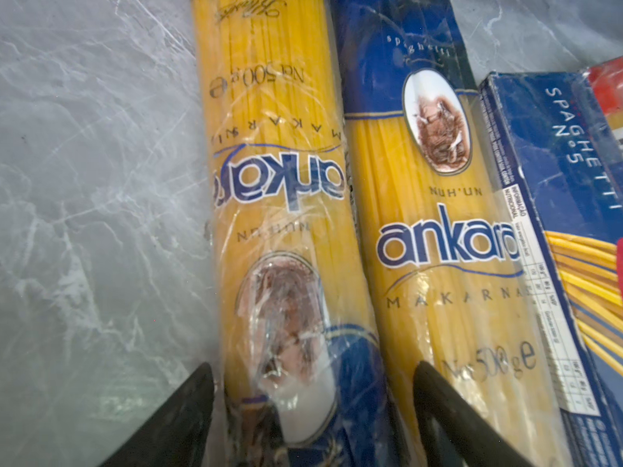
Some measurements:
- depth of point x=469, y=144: 126 mm
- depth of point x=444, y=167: 119 mm
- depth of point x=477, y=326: 102 mm
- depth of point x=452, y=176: 119 mm
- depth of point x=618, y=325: 107 mm
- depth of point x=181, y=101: 141 mm
